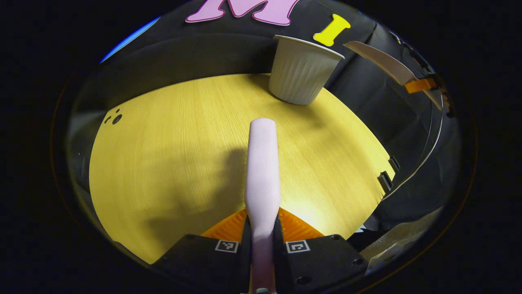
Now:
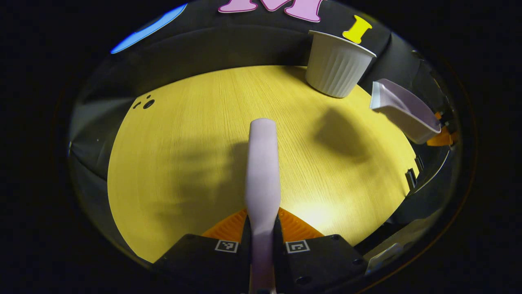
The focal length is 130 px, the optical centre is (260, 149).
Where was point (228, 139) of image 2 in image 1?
[185, 156]
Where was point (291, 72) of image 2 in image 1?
[254, 80]
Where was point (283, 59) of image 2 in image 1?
[247, 67]
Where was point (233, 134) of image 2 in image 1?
[189, 151]
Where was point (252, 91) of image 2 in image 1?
[211, 104]
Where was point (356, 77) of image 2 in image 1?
[320, 83]
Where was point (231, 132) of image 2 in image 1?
[188, 149]
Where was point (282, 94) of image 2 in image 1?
[241, 106]
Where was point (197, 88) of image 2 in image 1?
[161, 102]
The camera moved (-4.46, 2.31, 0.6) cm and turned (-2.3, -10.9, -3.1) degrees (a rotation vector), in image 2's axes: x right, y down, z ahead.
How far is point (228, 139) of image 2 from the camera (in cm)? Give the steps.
Match in image 1: (185, 156)
Lens distortion: too large to triangulate
Depth ~ 26.7 cm
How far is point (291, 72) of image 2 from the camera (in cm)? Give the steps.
Match in image 1: (254, 80)
Lens distortion: too large to triangulate
Depth ~ 44.8 cm
